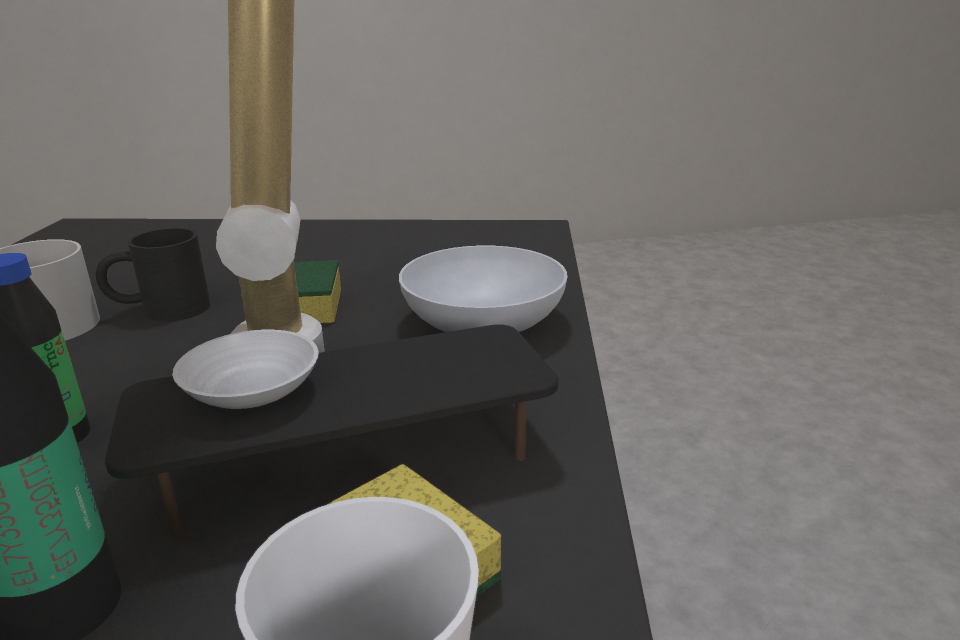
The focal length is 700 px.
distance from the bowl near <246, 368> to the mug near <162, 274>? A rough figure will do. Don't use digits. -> Two hundred seventy-one millimetres
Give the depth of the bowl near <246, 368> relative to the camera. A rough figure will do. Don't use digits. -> Five hundred millimetres
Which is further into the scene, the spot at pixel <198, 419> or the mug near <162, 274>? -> The mug near <162, 274>
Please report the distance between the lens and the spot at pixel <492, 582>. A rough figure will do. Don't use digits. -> Four hundred millimetres
